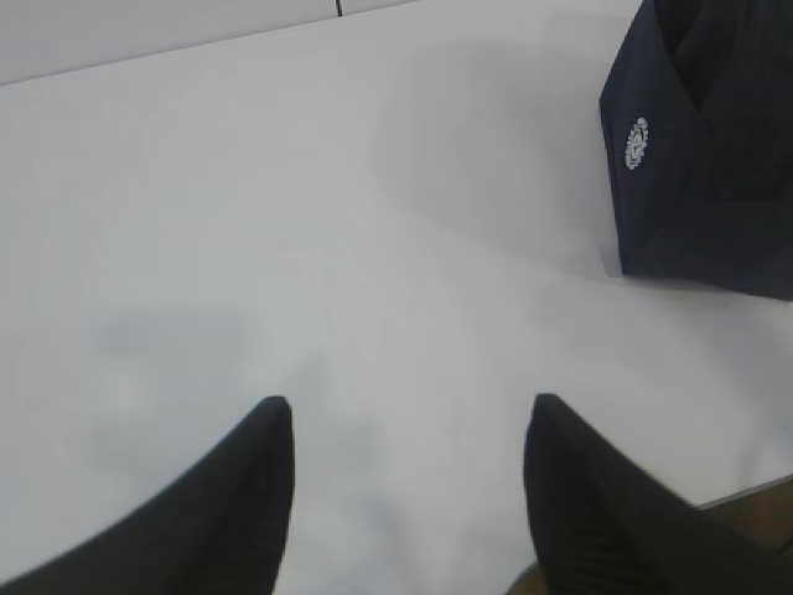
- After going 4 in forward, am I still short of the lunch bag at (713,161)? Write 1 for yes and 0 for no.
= 1
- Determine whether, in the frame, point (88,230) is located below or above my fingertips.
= above
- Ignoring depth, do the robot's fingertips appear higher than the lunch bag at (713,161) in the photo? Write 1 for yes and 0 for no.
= 0
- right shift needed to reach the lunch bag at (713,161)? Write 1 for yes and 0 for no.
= 1
